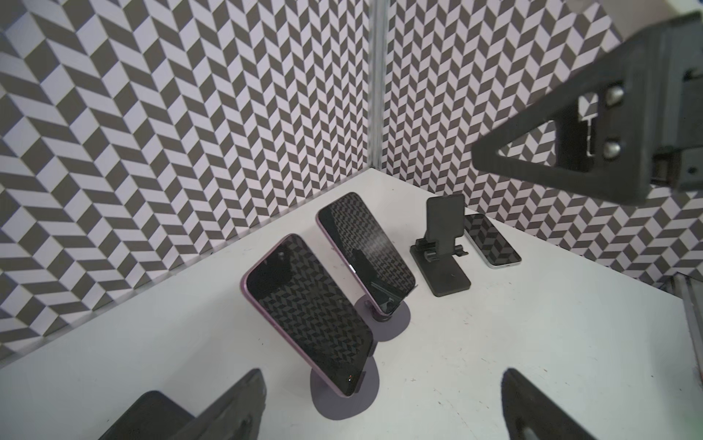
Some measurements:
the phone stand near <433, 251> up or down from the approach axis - down
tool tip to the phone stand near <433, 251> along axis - 0.30 m
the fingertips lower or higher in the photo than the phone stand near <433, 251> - lower
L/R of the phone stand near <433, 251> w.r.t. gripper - right
